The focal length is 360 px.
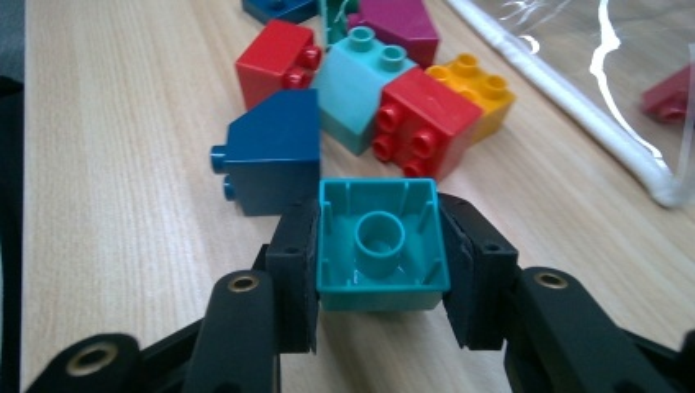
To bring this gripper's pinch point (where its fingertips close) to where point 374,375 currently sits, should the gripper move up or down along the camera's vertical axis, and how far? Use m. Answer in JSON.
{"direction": "down", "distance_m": 0.046}

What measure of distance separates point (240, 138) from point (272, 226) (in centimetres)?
3.5

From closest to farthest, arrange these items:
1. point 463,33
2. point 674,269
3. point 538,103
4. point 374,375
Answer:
point 374,375 < point 674,269 < point 538,103 < point 463,33

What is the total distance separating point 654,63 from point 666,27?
41mm

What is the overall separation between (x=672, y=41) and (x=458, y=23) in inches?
4.75

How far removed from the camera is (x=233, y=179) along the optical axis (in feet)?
0.364

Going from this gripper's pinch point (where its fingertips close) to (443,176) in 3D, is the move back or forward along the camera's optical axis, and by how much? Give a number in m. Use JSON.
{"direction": "forward", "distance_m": 0.027}

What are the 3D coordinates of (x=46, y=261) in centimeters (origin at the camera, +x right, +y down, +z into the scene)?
(-10.0, 2.2, 11.8)

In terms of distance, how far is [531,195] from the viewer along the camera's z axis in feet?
0.460

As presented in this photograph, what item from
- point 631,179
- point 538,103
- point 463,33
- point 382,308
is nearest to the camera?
point 382,308

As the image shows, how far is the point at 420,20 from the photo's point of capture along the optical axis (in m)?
0.149

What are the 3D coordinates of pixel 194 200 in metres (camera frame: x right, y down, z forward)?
(-0.057, 0.002, 0.133)

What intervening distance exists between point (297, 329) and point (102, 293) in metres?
0.082

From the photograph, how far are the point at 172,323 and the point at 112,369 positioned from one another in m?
0.066

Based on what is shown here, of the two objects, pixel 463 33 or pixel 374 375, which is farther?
pixel 463 33

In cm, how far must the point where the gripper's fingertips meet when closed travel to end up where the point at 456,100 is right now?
5.0

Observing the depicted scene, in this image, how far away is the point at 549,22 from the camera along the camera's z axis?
20.5 cm

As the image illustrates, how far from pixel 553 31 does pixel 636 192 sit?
10.8 centimetres

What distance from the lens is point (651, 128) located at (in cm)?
16.2

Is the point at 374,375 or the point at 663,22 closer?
the point at 374,375

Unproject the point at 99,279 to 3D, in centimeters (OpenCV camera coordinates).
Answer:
(-8.1, 2.7, 11.6)

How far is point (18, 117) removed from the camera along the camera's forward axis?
0.786ft

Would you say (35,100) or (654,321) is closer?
(654,321)

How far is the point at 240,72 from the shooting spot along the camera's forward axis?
130 mm

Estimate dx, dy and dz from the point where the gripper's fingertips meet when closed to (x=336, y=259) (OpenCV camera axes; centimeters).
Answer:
(-1.1, 0.9, -2.6)

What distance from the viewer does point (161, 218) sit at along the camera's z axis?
129 mm

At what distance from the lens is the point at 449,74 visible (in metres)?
0.143
